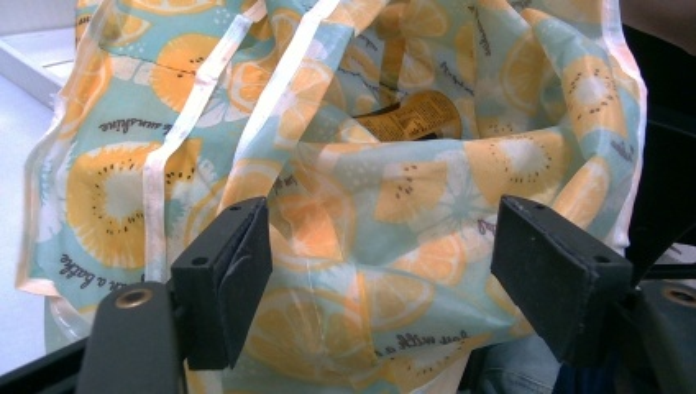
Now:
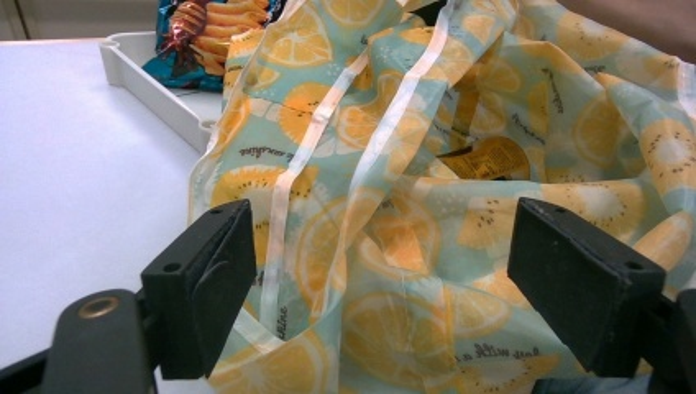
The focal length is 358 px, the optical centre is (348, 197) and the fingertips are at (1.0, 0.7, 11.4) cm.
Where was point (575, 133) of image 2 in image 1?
[503, 78]
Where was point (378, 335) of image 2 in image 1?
[286, 338]
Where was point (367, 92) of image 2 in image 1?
[267, 42]
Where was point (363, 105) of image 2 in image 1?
[261, 60]
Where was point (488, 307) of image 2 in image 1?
[409, 292]
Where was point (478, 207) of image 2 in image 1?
[394, 176]
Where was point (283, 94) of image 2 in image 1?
[155, 49]
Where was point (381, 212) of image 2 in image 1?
[285, 190]
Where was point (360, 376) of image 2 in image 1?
[278, 380]
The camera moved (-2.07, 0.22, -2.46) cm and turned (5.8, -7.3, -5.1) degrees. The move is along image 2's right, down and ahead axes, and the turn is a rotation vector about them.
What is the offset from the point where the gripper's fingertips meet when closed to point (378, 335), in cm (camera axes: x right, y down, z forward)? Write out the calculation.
Match in image 1: (286, 338)
Lens distortion: small
With the camera's turn undone = (286, 338) rotated by (-5.8, 7.3, 5.1) degrees = (316, 375)
Parallax in x = 316 - 378 = -62 px
Pixels from centre = 316 - 348 = -32 px
Depth = (focal length · move right - pixels from centre · move ahead) / parallax = (358 · (-2.07) - (-32) · (-2.46)) / (-62) = (-741.06 - 78.72) / (-62) = -819.78 / (-62) = 13.2 cm
Right of the camera = (x - centre x) · depth / focal length = (378 - 348) · 13.2 / 358 = 1.1 cm
Down from the camera = (y - centre y) · depth / focal length = (335 - 197) · 13.2 / 358 = 5.1 cm
Offset = (right, down, depth) - fingertips = (1.1, 5.1, 13.2) - (1.0, 0.7, 11.4) = (0.1, 4.4, 1.8) cm
If I closed now, would that point be between the fingertips? no
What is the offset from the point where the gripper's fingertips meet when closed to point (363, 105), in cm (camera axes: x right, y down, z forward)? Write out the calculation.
Match in image 1: (261, 60)
Lens distortion: small
With the camera's turn undone = (261, 60) rotated by (-5.8, 7.3, 5.1) degrees = (320, 98)
Parallax in x = 320 - 363 = -43 px
Pixels from centre = 320 - 348 = -28 px
Depth = (focal length · move right - pixels from centre · move ahead) / parallax = (358 · (-2.07) - (-28) · (-2.46)) / (-43) = (-741.06 - 68.88) / (-43) = -809.94 / (-43) = 18.8 cm
Right of the camera = (x - centre x) · depth / focal length = (363 - 348) · 18.8 / 358 = 0.8 cm
Down from the camera = (y - centre y) · depth / focal length = (105 - 197) · 18.8 / 358 = -4.8 cm
Offset = (right, down, depth) - fingertips = (0.8, -4.8, 18.8) - (1.0, 0.7, 11.4) = (-0.2, -5.5, 7.4) cm
If I closed now, would that point be between the fingertips? no
